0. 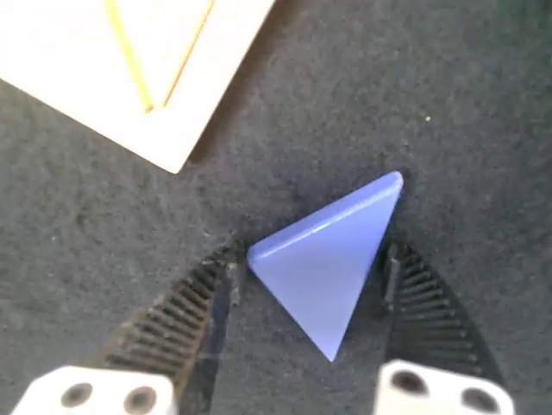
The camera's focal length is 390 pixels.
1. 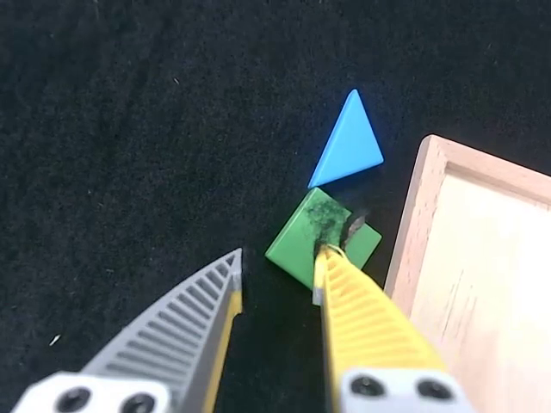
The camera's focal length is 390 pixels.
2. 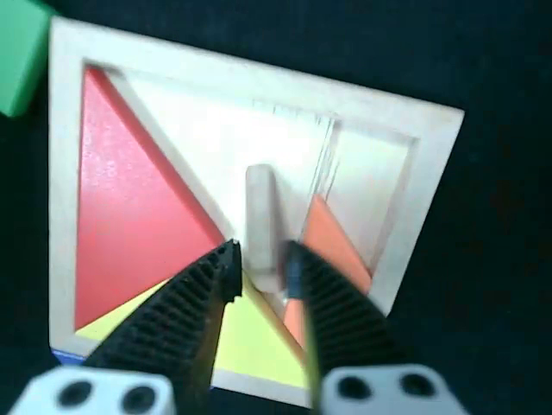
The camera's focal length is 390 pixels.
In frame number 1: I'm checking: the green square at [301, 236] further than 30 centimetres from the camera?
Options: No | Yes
No
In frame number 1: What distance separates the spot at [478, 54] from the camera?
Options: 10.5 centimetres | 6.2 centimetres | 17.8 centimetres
17.8 centimetres
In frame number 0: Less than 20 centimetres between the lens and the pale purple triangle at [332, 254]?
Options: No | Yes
Yes
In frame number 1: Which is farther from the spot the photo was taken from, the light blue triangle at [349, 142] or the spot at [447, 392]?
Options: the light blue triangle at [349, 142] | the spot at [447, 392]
the light blue triangle at [349, 142]
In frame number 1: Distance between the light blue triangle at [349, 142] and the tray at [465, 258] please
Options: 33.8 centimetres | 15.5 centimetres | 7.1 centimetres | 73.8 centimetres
7.1 centimetres
